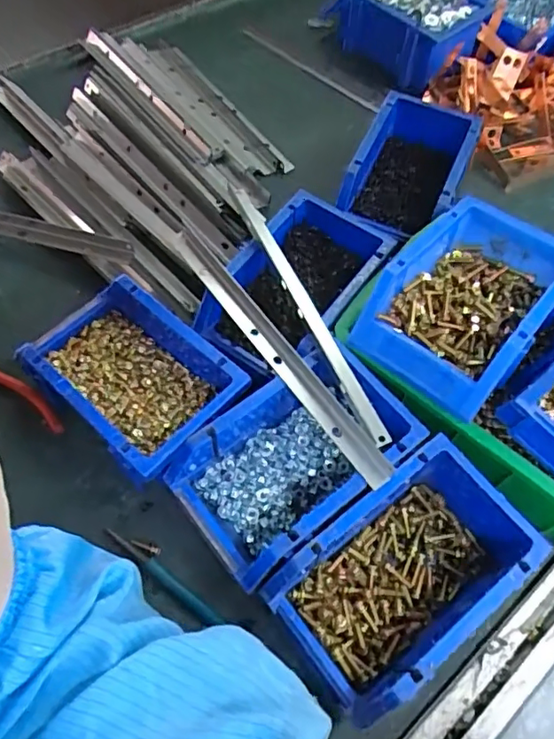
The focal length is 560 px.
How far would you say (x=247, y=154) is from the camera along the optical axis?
61.9 centimetres

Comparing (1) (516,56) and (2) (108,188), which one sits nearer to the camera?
(2) (108,188)

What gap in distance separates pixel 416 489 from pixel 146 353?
0.768 ft

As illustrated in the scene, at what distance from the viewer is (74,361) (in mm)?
445

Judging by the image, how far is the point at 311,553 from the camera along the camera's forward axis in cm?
34.7

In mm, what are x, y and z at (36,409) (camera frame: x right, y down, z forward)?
(-191, 31, 452)

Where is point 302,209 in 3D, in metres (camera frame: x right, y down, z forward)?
(0.023, -0.141, 0.492)

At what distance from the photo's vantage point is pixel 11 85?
2.064 ft

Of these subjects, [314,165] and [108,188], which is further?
[314,165]

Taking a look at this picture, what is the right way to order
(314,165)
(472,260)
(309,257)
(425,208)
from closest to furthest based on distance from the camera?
1. (472,260)
2. (309,257)
3. (425,208)
4. (314,165)

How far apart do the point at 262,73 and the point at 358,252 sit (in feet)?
1.287

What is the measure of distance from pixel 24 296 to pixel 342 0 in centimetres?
54.2

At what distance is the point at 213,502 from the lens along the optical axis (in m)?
0.415

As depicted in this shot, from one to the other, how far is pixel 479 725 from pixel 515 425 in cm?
20.5

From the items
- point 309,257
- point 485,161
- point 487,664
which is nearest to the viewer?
point 487,664

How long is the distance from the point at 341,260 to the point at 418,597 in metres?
0.276

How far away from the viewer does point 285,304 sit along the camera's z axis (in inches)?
18.93

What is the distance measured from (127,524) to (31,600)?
14.3cm

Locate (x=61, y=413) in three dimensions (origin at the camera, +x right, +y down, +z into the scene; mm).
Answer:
(-169, 35, 448)

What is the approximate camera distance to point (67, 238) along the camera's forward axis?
1.674 feet

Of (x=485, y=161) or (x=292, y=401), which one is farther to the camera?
(x=485, y=161)

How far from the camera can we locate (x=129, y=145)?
589 mm

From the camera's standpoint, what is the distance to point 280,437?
0.439 metres
